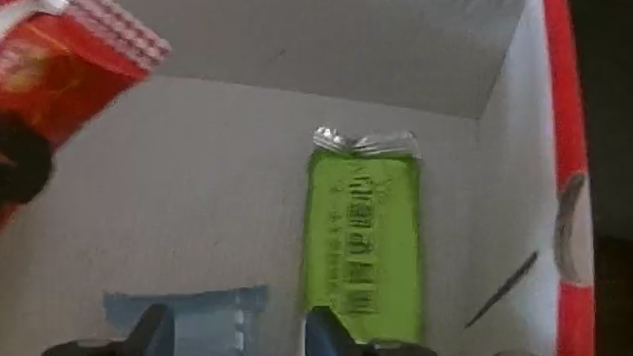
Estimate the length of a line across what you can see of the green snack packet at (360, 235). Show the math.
True size ≈ 4.4 cm
Opposite edges: (303, 235), (420, 235)
Apparent size = 420 - 303 = 117 px
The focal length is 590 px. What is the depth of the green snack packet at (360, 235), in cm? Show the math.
Distance from the camera = focal length * true size / apparent size = 590 * 4.4 / 117 = 22.2 cm
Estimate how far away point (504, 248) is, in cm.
18.1
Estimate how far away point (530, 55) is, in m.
0.176
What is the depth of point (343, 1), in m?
0.219
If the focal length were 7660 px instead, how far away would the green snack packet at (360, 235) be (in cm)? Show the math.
Distance from the camera = focal length * true size / apparent size = 7660 * 4.4 / 117 = 288.1 cm
